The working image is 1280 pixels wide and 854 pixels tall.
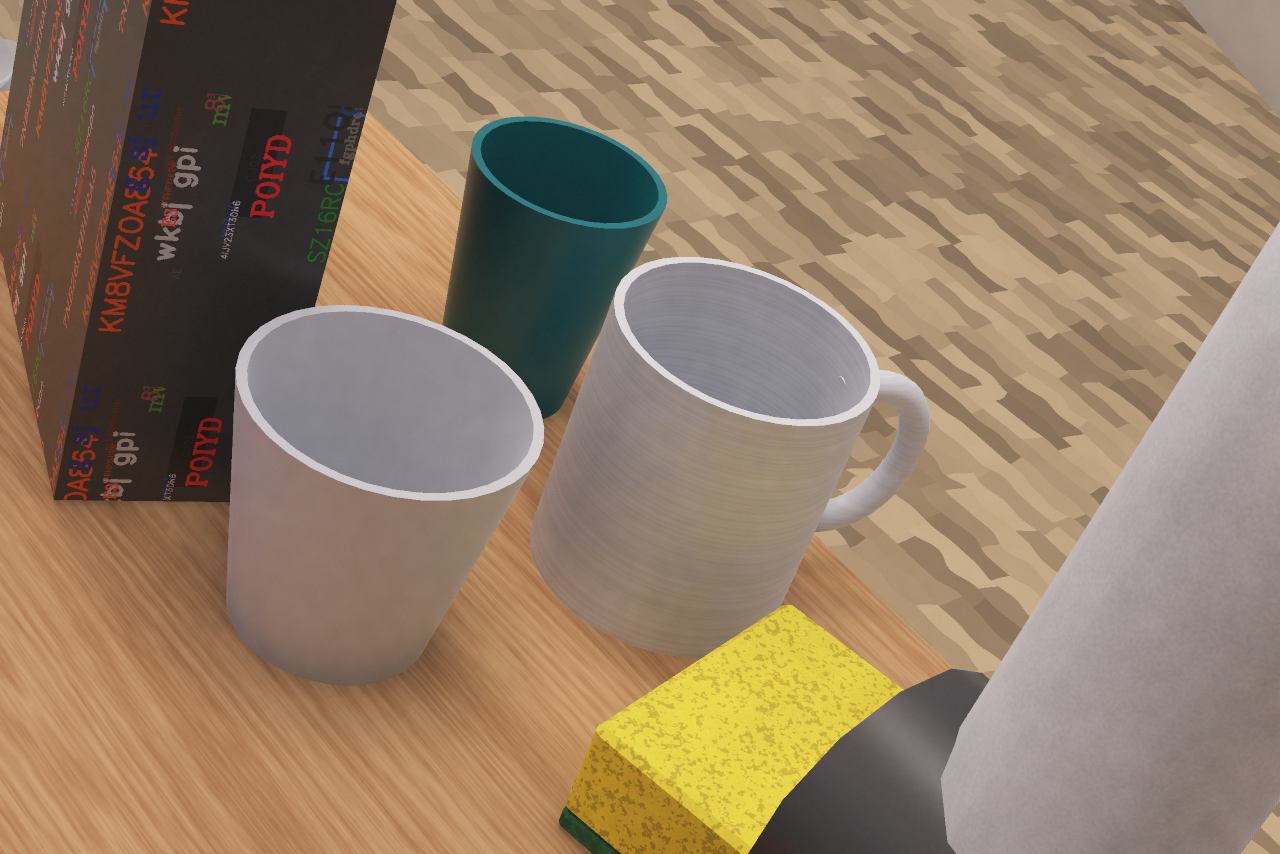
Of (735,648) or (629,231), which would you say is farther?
(629,231)

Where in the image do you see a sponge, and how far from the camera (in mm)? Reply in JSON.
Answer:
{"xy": [721, 742], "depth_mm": 570}

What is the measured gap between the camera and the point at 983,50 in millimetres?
3666

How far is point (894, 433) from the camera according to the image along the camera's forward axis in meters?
2.61

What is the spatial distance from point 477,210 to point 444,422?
93 mm

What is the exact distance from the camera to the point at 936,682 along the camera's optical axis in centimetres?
44.7

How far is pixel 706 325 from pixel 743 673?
129mm

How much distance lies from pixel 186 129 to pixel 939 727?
0.26 metres

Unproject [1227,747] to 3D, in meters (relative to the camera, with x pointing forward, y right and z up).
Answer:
(0.387, 0.105, -0.057)

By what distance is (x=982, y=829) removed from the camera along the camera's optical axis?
0.41 m

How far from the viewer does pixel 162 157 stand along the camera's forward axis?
56.1 centimetres

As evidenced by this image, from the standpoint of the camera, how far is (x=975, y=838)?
0.41m

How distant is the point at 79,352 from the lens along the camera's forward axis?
0.60 m

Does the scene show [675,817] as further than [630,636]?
No

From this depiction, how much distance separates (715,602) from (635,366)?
0.260 ft

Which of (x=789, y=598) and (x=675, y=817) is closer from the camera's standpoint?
(x=675, y=817)

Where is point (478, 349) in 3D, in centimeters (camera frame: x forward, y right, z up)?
(60.8, -4.5, 2.2)

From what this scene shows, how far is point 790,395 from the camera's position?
26.76 inches
